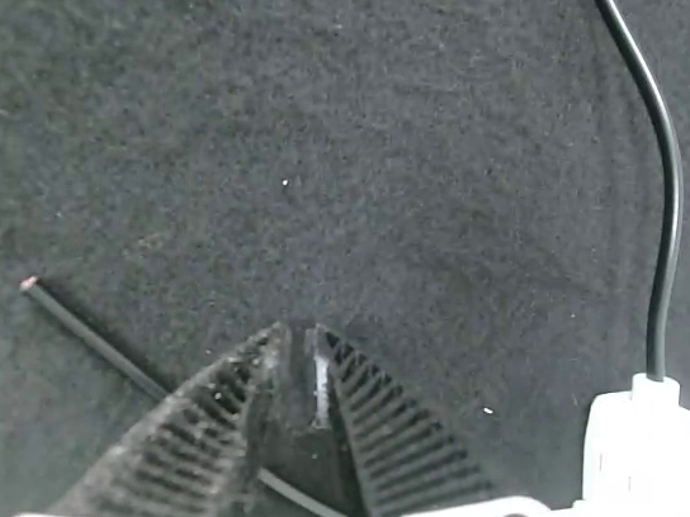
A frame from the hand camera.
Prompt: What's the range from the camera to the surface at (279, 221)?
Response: ~131 mm

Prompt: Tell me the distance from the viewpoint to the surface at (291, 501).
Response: ~135 mm

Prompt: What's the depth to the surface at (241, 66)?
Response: ~127 mm

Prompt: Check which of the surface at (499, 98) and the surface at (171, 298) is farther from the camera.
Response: the surface at (499, 98)

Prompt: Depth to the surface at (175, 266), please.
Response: ~123 mm

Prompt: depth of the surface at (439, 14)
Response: ~144 mm

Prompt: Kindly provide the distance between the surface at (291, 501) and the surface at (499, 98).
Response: ~113 mm

